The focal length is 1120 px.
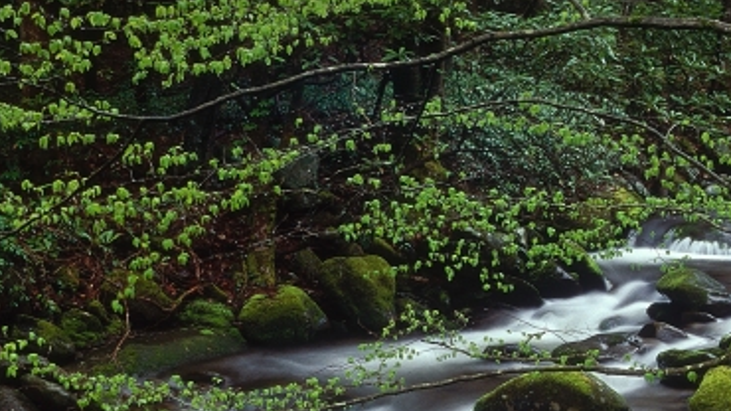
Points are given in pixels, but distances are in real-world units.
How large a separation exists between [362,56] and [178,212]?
898 cm

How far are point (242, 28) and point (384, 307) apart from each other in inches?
353

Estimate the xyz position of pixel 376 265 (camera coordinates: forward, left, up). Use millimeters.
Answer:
(15026, -149, -819)

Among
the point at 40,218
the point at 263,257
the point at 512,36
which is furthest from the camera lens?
the point at 263,257

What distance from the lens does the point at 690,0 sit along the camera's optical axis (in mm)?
20372

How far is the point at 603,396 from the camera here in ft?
35.0

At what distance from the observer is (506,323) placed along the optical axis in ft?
49.6

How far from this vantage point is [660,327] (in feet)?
45.6

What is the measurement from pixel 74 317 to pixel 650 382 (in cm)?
684

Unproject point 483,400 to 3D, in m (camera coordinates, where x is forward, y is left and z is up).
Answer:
(11.11, -1.18, -1.96)

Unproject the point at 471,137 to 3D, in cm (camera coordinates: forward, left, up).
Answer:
(1519, -143, 91)

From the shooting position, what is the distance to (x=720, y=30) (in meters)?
3.83

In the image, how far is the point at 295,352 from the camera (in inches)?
547

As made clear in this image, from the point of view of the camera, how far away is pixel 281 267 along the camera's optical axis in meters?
15.6

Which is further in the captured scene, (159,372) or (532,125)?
(159,372)

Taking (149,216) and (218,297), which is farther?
(218,297)

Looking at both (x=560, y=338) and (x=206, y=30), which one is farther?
(x=560, y=338)

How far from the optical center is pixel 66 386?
1171 centimetres

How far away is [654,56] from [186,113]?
1438cm

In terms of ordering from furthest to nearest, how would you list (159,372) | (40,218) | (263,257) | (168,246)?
(263,257), (159,372), (168,246), (40,218)

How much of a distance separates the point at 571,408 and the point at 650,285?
6.04 m

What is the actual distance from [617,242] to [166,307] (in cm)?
718

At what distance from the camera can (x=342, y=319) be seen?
48.5 ft
